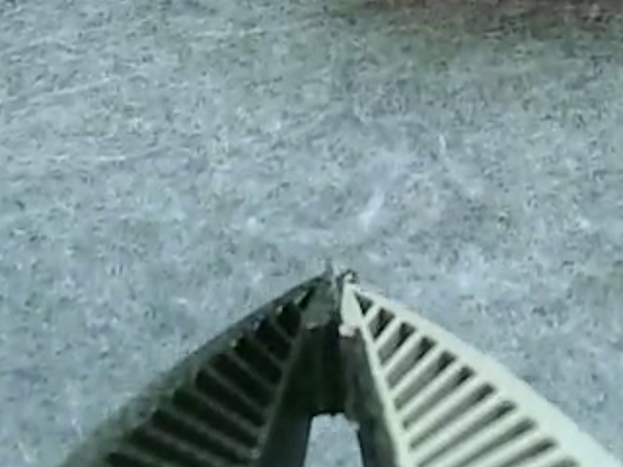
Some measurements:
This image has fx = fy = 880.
Need depth of the point at (450, 104) from the camera. Answer in cm. Answer in JSON. -> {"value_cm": 18.6}
Need depth of the point at (63, 308) from the camera. Answer in cm. Answer in JSON. -> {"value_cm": 17.3}
Need depth of the point at (324, 224) from the camera. Answer in cm. Answer in JSON. -> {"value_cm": 17.8}
Need depth of the point at (259, 59) from the camera. Answer in cm. Answer in JSON. -> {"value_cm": 19.1}
Need depth of the point at (90, 302) from the camera. Answer in cm. Answer in JSON. -> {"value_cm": 17.4}
Need depth of the point at (203, 431) from the camera. Answer in cm. Answer in JSON. -> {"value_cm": 9.9}
Q: distance between the point at (63, 308) and the point at (324, 224) in cm? Answer in JSON. -> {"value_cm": 5.2}
